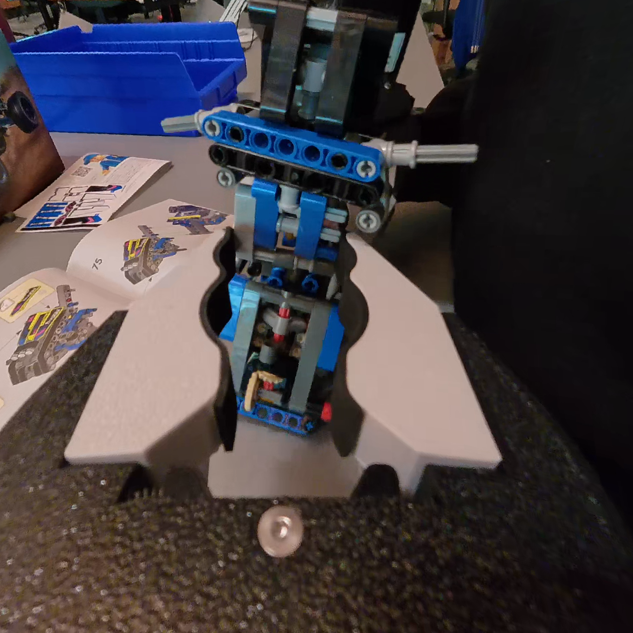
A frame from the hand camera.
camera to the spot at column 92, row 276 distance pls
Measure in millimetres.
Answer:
269 millimetres
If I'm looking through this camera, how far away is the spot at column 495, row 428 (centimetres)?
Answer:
7.3 centimetres
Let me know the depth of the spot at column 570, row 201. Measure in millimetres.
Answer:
159 millimetres
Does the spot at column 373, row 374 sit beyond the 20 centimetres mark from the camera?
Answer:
no
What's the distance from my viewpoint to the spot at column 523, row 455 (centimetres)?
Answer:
7.0 centimetres
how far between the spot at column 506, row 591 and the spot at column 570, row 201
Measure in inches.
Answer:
6.2 inches
